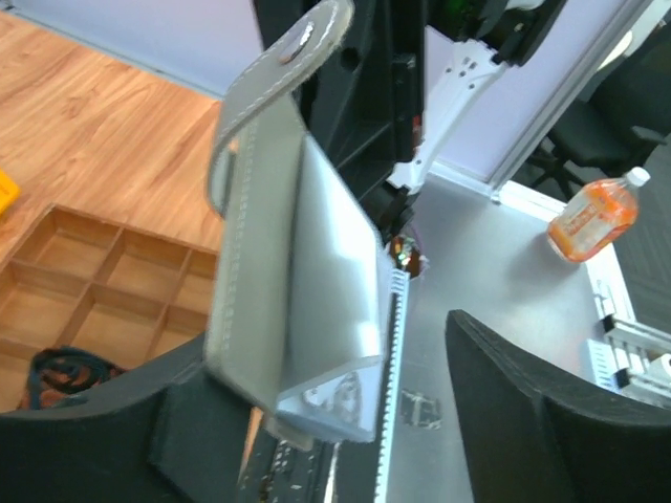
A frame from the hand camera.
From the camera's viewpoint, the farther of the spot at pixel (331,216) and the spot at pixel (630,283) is the spot at pixel (630,283).
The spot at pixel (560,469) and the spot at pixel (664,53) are 2.82 m apart.
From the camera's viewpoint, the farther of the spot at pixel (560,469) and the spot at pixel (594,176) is the spot at pixel (594,176).
